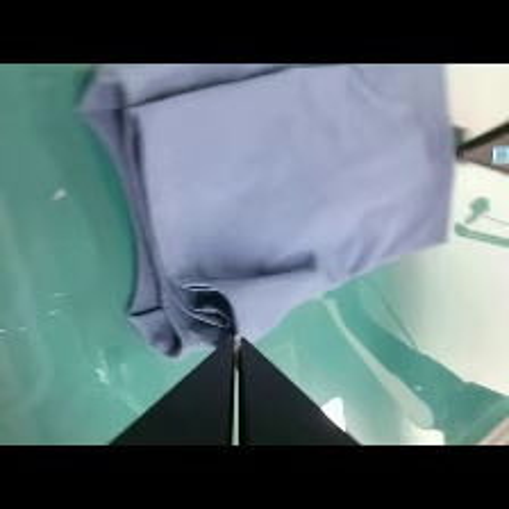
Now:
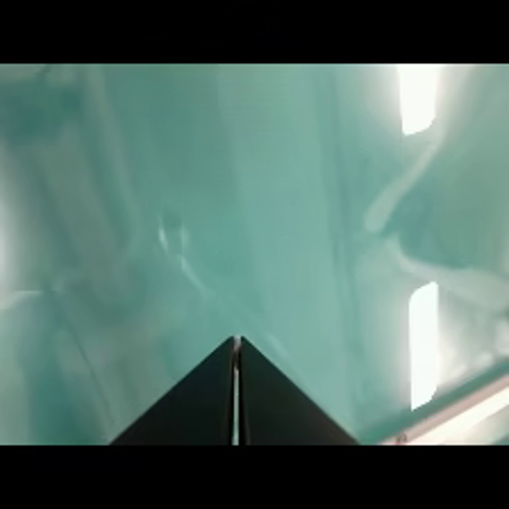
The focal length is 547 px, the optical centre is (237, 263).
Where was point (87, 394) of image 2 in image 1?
out of view
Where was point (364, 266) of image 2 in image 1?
[342, 383]
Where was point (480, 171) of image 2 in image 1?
[417, 298]
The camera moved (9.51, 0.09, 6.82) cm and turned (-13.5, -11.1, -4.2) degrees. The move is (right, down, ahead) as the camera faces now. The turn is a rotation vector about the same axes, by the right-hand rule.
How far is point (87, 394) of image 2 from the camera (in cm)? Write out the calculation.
In image 1: out of view, so can't triangulate
Depth by eye ≈ 39.2 cm
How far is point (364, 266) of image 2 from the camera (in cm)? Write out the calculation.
In image 1: (342, 383)
Lens distortion: small
With the camera's turn undone = (342, 383) rotated by (13.5, 11.1, 4.2) degrees = (449, 266)
Disparity in x = 449 − 364 = 85 px
Pixels from centre = 449 − 237 = 212 px
Depth = (focal length × move right − pixels from centre × move ahead) / disparity = (547 × 9.51 − 212 × 6.82) / 85 = (5201.97 − 1445.84) / 85 = 3756.13 / 85 = 44.2 cm
